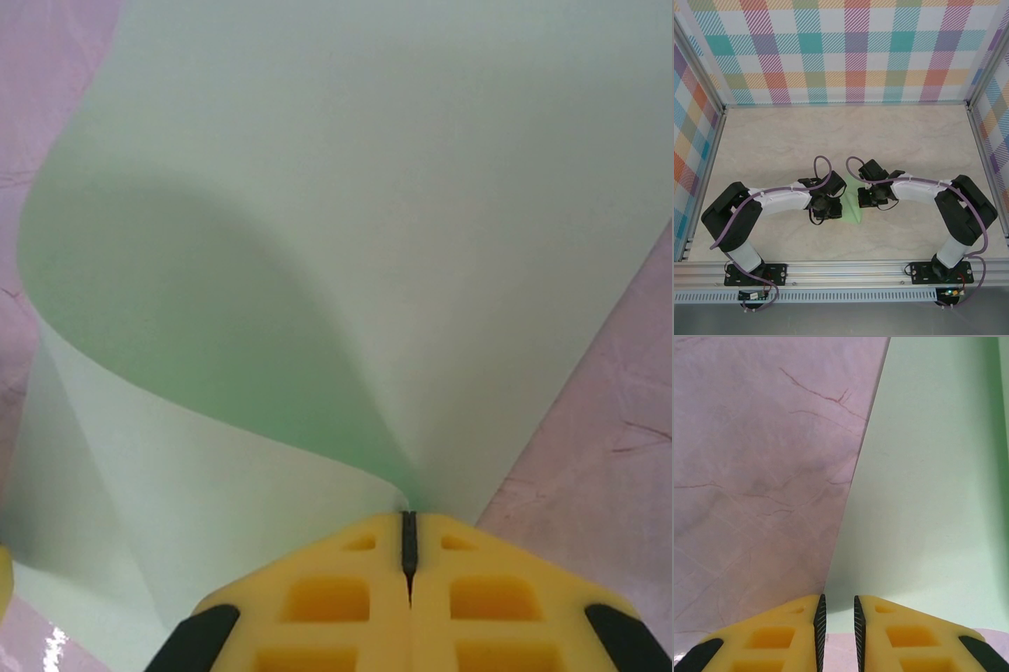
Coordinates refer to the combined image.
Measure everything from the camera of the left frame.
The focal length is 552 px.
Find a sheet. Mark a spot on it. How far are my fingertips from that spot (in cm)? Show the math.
Where the fingertips would meet: pixel (410, 545), depth ~ 9.3 cm
Sheet: pixel (421, 210), depth ~ 8.8 cm
Ahead = object depth - fingertip depth = 8.8 - 9.3 = -0.5 cm
Right of the fingertips ~ 0.2 cm
Down from the fingertips ~ -5.5 cm
Distance = sqrt(ahead**2 + right**2 + down**2) = sqrt((-0.5)**2 + 0.2**2 + (-5.5)**2) = 5.5 cm
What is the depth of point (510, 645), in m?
0.06
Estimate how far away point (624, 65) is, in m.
0.07
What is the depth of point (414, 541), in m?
0.08
